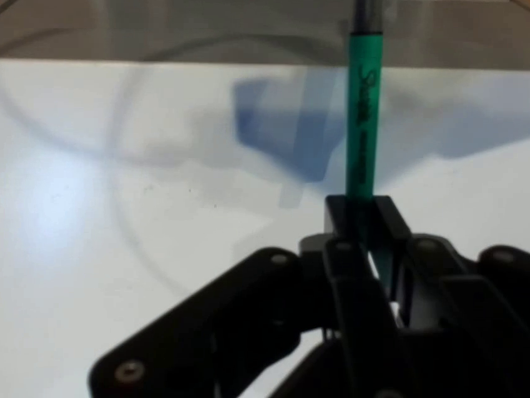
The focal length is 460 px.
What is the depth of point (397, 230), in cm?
13.9
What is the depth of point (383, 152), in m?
0.197
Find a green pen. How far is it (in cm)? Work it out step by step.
Position in the image: (369, 44)
Opposite edges: (347, 74), (380, 76)
Apparent span = √((380 − 347)² + (76 − 74)²) = 33 px
Actual span ≈ 1.0 cm
Depth = focal length × actual span / apparent span = 460 × 1.0 / 33 = 13.9 cm
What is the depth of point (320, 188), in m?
0.206
